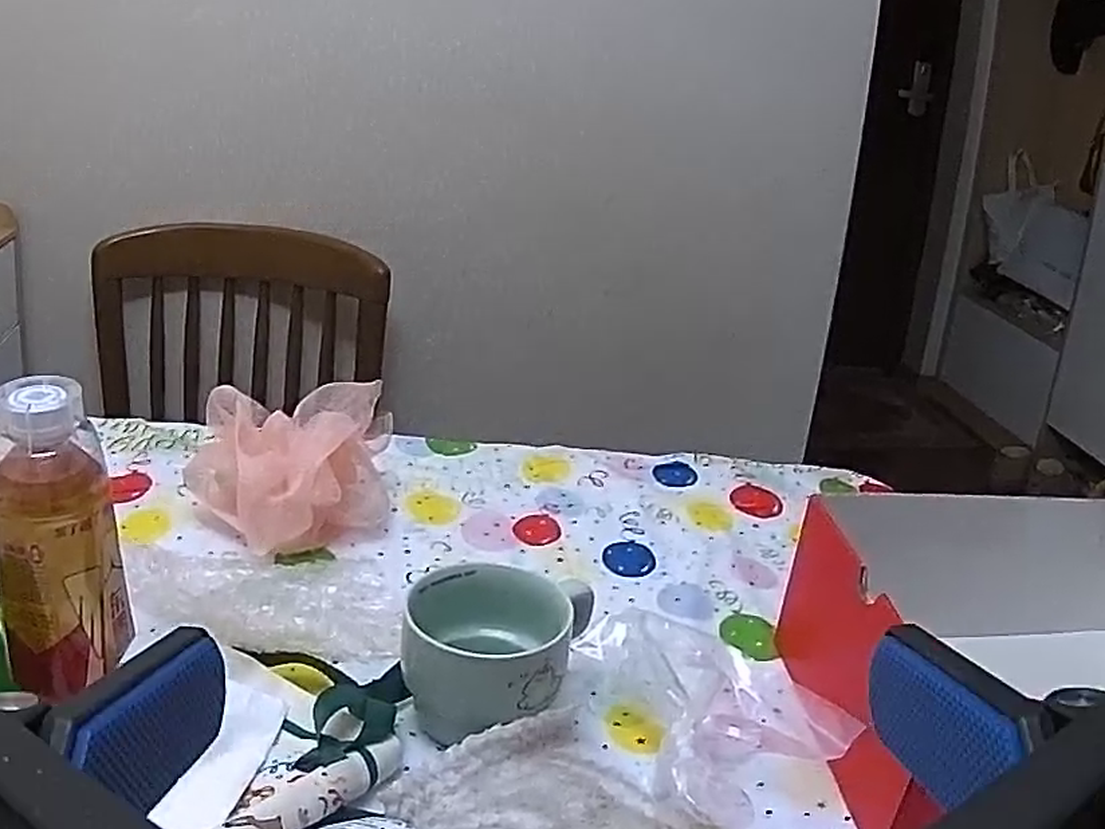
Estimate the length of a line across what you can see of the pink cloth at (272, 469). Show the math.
Physical size ≈ 13.2 cm
Edges: (185, 471), (375, 467)
Size in the image = √((375 − 185)² + (471 − 467)²) = 190 px
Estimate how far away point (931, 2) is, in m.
2.97
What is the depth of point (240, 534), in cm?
66.7
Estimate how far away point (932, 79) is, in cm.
306.5
